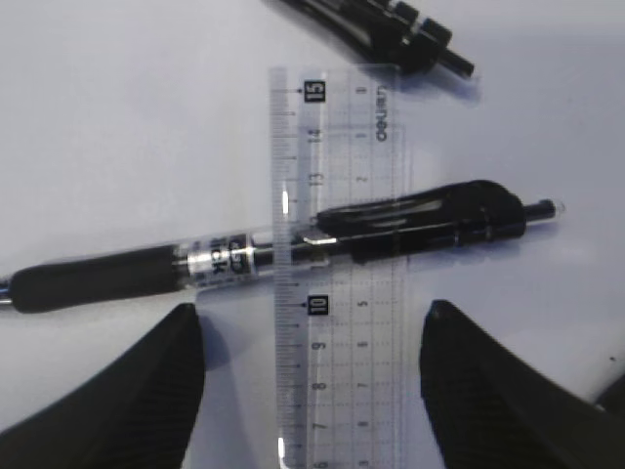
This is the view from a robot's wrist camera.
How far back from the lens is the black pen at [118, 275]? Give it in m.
~0.117 m
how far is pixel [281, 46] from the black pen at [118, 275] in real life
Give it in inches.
~2.8 in
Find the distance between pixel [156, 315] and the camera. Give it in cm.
~12.6 cm
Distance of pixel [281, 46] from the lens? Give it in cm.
~12.7 cm
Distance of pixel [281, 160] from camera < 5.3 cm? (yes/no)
no
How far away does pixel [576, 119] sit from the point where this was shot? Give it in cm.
~12.7 cm
